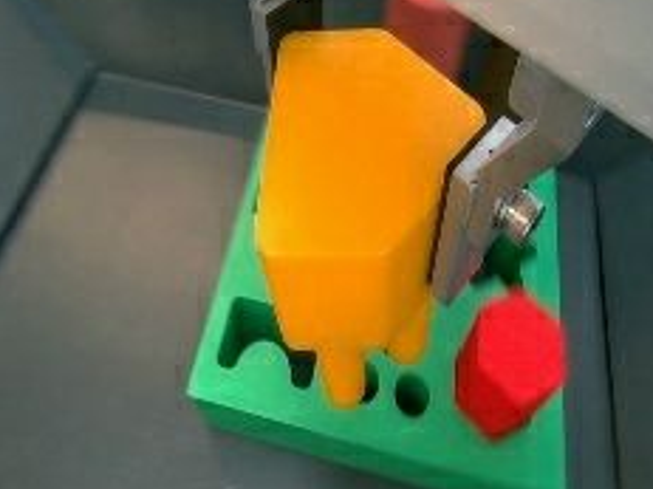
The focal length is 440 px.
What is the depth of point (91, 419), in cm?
31.0
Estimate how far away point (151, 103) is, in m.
0.428
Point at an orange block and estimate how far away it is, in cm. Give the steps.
Position in the image: (366, 131)
Opposite edges: (261, 200), (431, 231)
Apparent size = sqrt((431 - 261)^2 + (231 - 200)^2) = 173 px
Actual size: about 4.4 cm
Distance from the camera = focal length * actual size / apparent size = 440 * 4.4 / 173 = 11.2 cm
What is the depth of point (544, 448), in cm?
26.3
